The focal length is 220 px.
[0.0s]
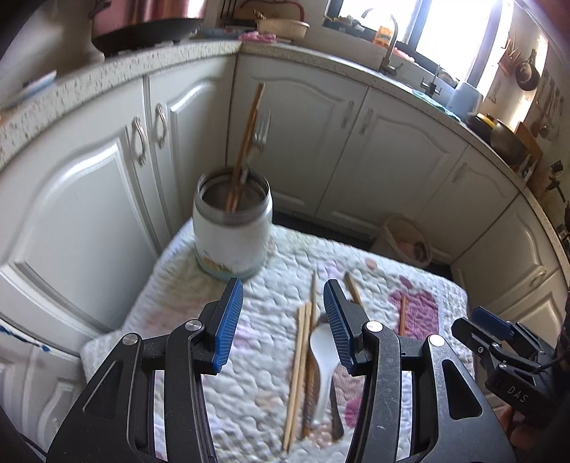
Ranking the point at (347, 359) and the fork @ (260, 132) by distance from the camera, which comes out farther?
the fork @ (260, 132)

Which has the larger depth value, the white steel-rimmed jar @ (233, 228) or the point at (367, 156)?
the point at (367, 156)

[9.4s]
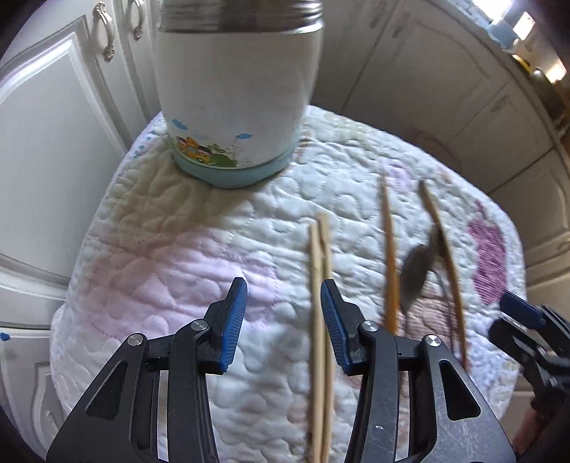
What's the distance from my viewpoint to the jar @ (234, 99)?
8.7 centimetres

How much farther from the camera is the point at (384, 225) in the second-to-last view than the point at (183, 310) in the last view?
72.3 centimetres

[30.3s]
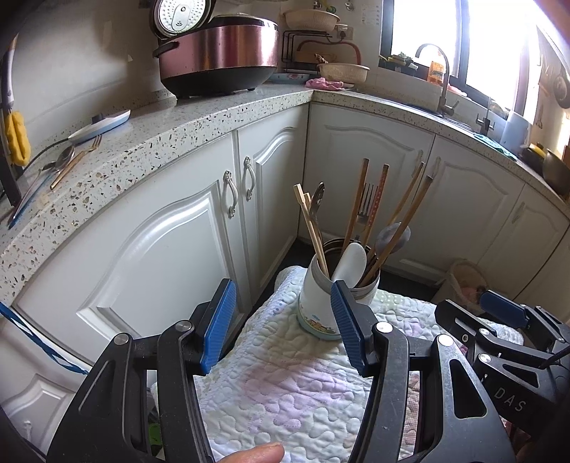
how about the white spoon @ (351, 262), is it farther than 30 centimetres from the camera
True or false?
false

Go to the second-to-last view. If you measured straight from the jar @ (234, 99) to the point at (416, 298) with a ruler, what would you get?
18.7 centimetres

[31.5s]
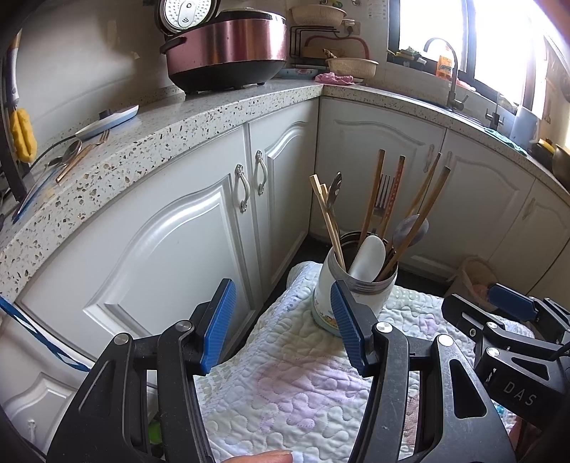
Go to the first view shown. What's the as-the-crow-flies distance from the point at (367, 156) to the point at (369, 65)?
63.0 centimetres

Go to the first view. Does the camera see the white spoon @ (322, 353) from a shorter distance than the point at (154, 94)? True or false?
true

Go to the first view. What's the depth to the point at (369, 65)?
85.1 centimetres

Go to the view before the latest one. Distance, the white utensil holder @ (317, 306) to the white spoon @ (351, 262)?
7.0 centimetres

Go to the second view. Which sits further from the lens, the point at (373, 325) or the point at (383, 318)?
the point at (383, 318)

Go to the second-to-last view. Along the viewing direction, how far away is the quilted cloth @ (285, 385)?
24.4 centimetres

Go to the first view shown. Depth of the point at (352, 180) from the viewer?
85.5 centimetres

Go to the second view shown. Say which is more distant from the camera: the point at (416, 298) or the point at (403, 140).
the point at (403, 140)

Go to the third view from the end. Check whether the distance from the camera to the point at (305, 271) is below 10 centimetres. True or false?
false

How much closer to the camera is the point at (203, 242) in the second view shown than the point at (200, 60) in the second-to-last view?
22.6 centimetres

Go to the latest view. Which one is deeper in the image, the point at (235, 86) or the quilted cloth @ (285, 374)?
the point at (235, 86)

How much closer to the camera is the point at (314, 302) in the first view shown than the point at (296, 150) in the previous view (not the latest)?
42.8 centimetres

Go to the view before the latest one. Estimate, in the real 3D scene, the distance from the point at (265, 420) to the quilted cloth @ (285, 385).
5.8 centimetres

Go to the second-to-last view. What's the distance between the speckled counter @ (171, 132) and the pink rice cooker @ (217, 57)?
30.8 centimetres

